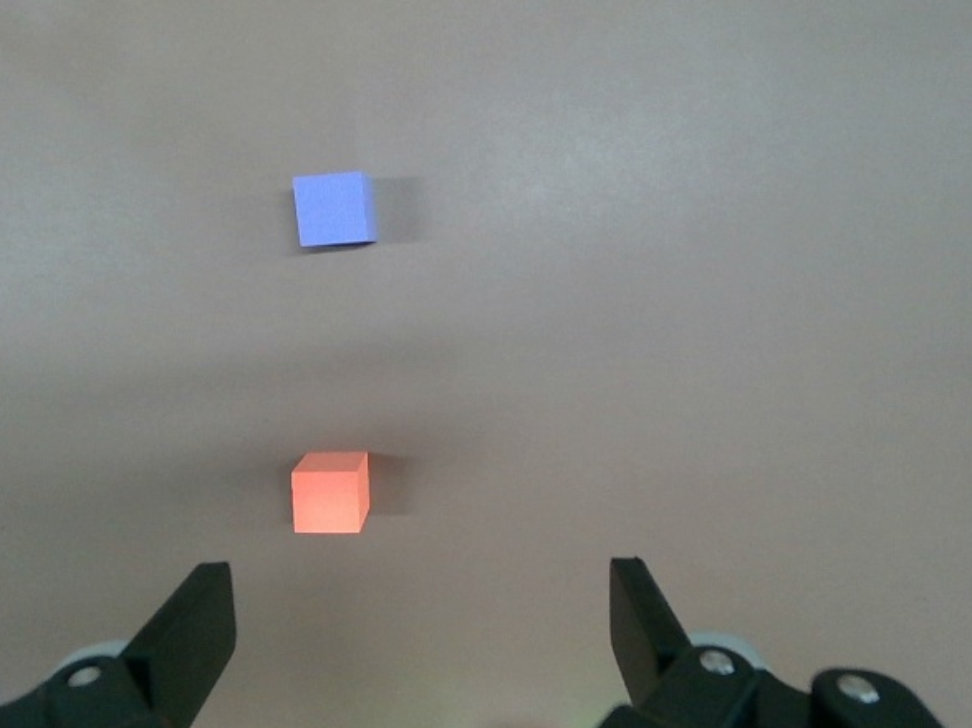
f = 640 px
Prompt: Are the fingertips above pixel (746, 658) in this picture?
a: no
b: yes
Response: b: yes

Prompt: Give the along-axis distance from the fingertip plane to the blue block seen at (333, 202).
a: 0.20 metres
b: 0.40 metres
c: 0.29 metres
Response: b: 0.40 metres

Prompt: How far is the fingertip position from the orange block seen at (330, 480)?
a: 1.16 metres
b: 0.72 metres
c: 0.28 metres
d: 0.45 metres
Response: d: 0.45 metres

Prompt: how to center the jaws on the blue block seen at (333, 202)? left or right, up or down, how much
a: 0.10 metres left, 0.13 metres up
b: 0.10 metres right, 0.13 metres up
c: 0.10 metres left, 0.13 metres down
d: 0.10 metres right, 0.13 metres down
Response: a: 0.10 metres left, 0.13 metres up

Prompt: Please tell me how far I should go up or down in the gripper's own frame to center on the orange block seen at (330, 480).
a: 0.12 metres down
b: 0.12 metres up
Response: a: 0.12 metres down

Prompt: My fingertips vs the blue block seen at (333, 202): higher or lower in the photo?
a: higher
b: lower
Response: b: lower

